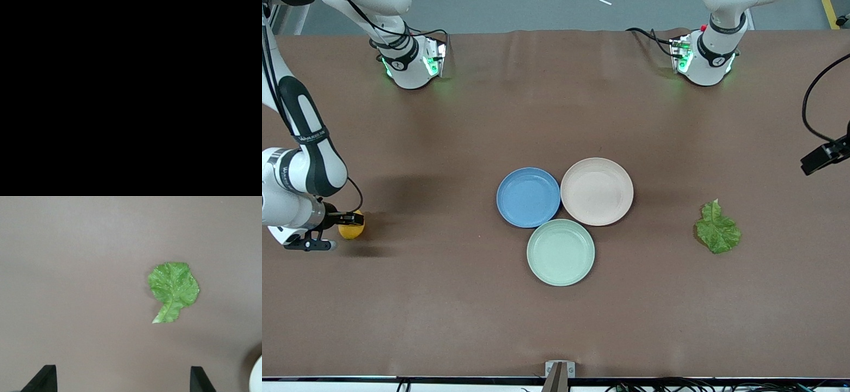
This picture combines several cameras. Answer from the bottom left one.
[request] Before grasping the lettuce at 174,289, does the gripper need to go left?
[reply] no
[request] In the wrist camera image, does the gripper need to move up or down to point straight at the lettuce at 174,289?
[reply] up
[request] remaining TCP advance to the lettuce at 174,289? Round it.
[reply] 16 inches
